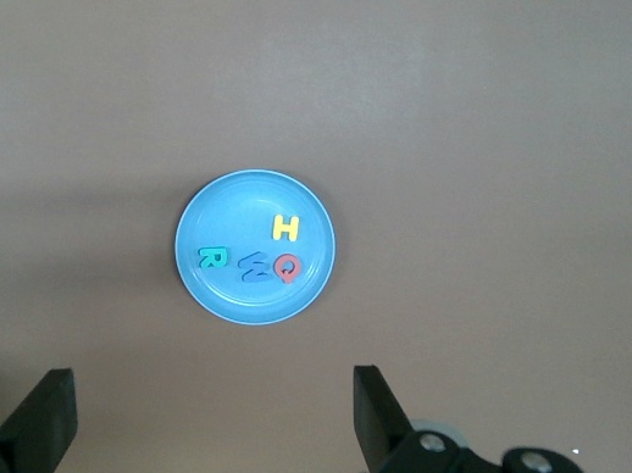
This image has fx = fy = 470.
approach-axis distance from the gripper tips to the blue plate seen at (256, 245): 43.5 cm
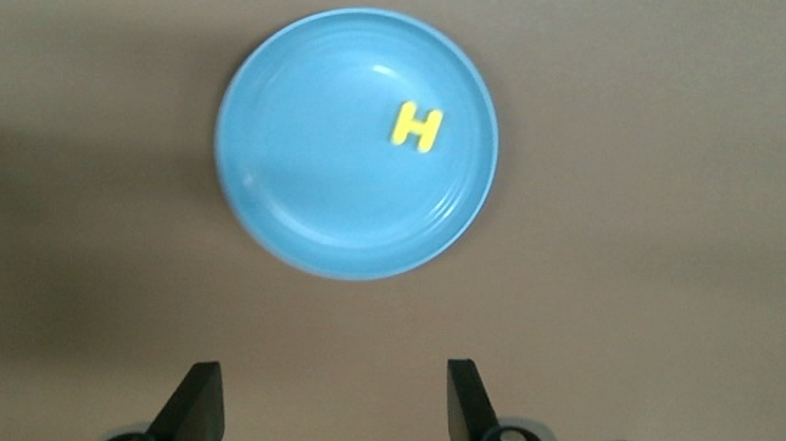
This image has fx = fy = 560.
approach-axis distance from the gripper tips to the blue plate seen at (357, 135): 25.3 cm
